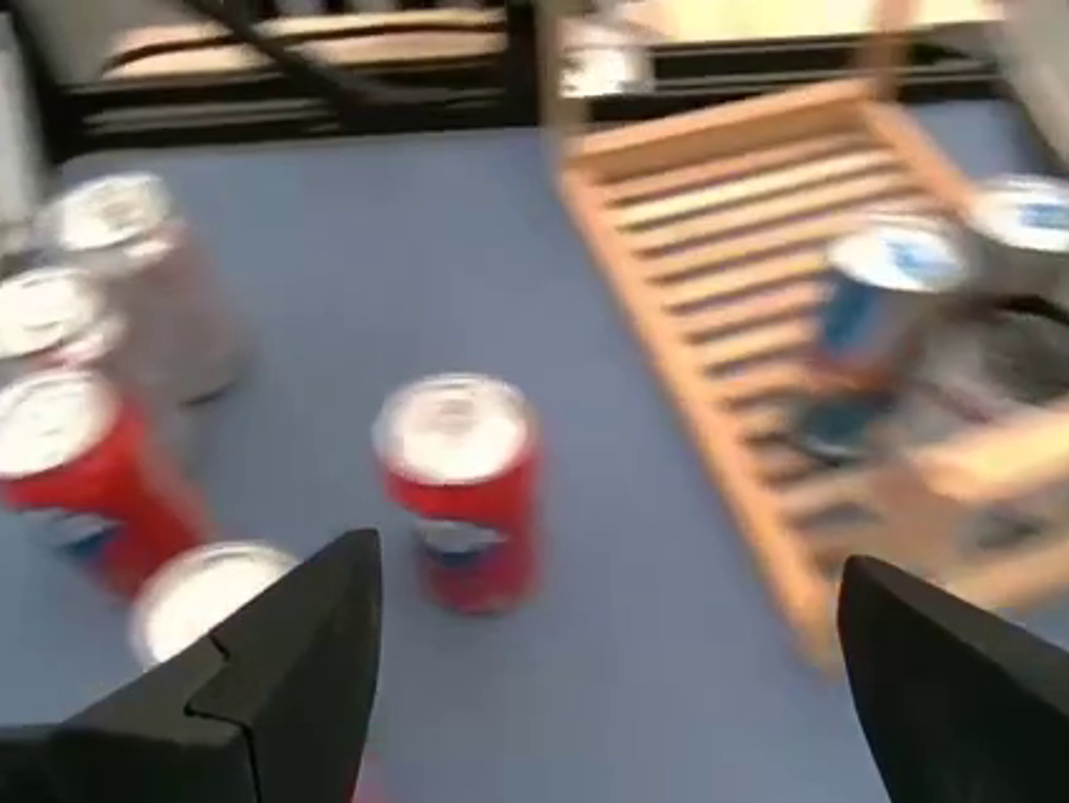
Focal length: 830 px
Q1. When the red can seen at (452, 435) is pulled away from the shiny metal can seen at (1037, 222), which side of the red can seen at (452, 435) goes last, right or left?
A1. right

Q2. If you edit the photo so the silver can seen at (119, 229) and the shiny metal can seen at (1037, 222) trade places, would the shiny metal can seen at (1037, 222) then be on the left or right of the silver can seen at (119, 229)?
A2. left

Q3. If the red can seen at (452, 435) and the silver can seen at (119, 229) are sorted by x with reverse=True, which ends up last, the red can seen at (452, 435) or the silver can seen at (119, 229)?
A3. the silver can

